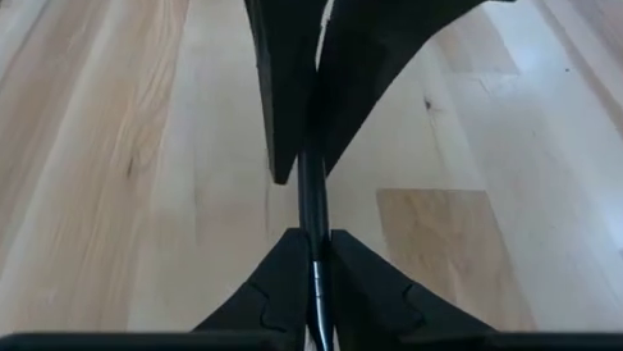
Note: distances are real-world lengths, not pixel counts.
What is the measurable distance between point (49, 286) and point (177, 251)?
43mm

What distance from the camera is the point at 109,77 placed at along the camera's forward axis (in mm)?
195

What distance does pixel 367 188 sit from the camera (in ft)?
0.569

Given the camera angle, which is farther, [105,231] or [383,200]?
[383,200]

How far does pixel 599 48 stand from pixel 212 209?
245 millimetres

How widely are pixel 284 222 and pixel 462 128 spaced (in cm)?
10.0

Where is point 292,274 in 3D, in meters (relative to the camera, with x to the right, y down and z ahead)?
(-0.004, 0.019, 0.078)

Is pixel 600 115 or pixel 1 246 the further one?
pixel 600 115

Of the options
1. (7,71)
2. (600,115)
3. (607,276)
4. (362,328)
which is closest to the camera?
(362,328)

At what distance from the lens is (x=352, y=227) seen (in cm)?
16.2

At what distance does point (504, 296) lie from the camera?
0.153 metres

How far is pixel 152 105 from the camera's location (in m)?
0.187

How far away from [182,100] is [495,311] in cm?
15.6

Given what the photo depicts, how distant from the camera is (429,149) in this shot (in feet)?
0.627

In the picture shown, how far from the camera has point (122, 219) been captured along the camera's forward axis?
15.1 centimetres

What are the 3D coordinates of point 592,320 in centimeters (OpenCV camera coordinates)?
(9.8, 5.1, 15.1)

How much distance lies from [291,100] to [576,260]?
0.422 feet

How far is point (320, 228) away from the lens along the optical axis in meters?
0.111

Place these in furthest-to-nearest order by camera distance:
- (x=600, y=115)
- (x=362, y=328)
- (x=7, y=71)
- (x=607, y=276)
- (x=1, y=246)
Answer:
(x=600, y=115), (x=7, y=71), (x=607, y=276), (x=1, y=246), (x=362, y=328)

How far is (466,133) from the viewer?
0.199 m

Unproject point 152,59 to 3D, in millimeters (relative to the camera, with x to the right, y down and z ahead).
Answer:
(-81, -59, 206)

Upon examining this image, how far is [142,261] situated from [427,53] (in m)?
0.183
